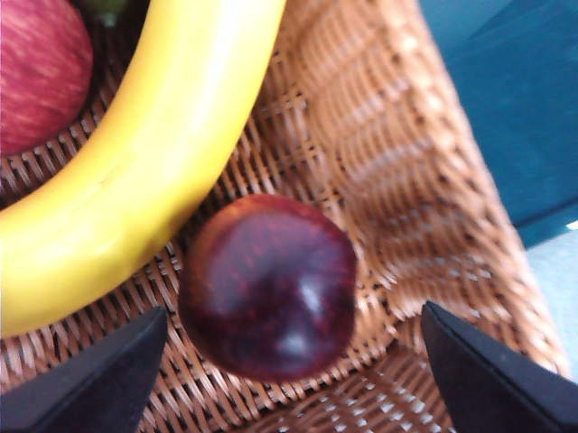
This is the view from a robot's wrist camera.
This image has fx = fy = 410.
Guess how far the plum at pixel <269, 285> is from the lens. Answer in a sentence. From the lens, the plum at pixel <269, 285> is about 4.5in away.
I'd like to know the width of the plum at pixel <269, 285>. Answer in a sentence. To grasp the plum at pixel <269, 285>, the gripper must open about 2.2in.
